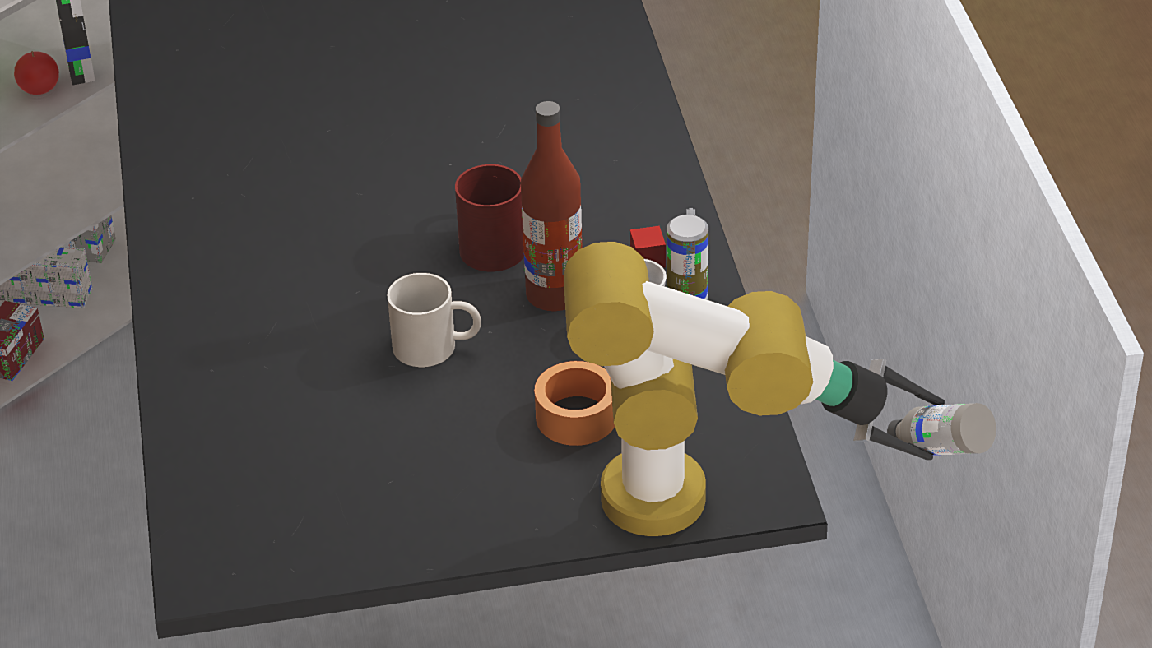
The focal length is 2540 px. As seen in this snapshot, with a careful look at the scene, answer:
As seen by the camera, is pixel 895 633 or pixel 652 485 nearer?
pixel 652 485

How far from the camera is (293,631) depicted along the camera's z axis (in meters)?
4.010

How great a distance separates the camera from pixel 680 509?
299.2 centimetres

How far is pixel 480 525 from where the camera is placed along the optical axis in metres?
3.029

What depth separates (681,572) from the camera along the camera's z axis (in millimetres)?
4085

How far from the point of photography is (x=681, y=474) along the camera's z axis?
3.003 m

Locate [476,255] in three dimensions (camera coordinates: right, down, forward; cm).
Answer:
(-13.3, -9.1, 336.6)

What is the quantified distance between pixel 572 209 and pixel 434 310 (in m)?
0.218

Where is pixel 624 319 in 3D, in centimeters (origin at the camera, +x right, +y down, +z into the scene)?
(5.4, -0.5, 279.0)

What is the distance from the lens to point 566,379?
3.172m

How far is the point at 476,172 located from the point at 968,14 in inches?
84.02

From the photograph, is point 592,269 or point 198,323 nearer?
point 592,269

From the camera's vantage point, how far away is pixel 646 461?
9.711 ft

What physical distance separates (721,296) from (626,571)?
2.891 ft

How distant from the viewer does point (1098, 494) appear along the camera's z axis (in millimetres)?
3079

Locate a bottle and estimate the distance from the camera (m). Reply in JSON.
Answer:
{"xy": [549, 213], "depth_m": 3.208}

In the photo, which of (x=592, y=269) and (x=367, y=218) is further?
(x=367, y=218)

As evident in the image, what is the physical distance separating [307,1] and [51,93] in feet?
2.022
